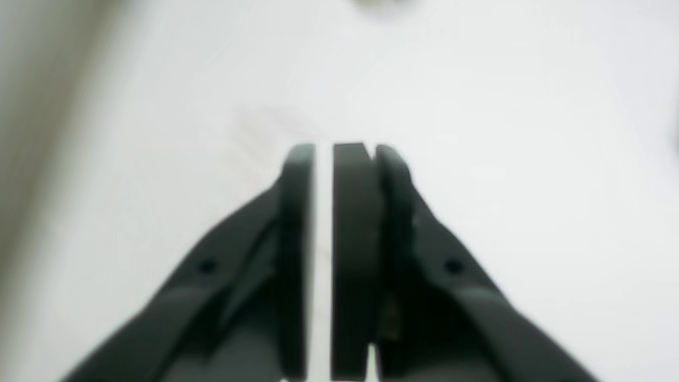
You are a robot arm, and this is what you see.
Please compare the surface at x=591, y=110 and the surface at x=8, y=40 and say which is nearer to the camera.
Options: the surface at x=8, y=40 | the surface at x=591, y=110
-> the surface at x=591, y=110
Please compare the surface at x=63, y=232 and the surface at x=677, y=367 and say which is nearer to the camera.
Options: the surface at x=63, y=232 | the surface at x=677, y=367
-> the surface at x=677, y=367
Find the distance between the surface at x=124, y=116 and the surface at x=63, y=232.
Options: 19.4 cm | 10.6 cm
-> 10.6 cm
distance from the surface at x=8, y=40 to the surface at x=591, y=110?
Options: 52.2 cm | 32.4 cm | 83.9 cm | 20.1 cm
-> 52.2 cm
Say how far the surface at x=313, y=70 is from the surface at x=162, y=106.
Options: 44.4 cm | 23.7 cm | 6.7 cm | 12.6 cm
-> 12.6 cm
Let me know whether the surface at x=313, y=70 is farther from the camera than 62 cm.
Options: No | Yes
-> No
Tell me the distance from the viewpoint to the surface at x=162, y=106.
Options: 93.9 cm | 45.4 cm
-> 45.4 cm
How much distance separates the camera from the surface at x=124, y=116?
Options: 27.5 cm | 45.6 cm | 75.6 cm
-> 45.6 cm
